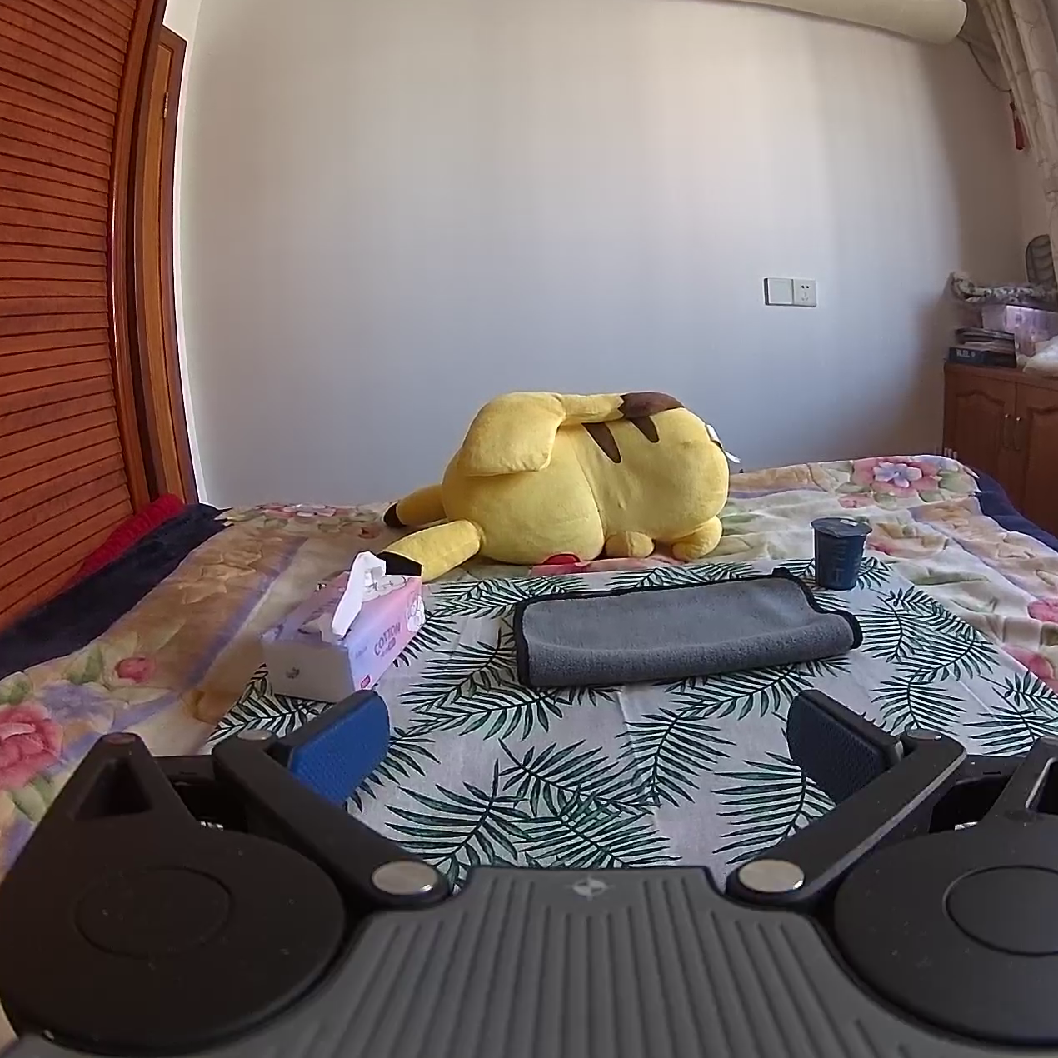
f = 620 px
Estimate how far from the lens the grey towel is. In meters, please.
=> 0.545 m
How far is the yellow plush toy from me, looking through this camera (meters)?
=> 0.784 m
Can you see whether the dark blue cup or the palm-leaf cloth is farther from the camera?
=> The dark blue cup
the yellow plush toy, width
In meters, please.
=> 0.215 m
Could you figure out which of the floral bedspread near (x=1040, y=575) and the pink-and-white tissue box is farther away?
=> The floral bedspread
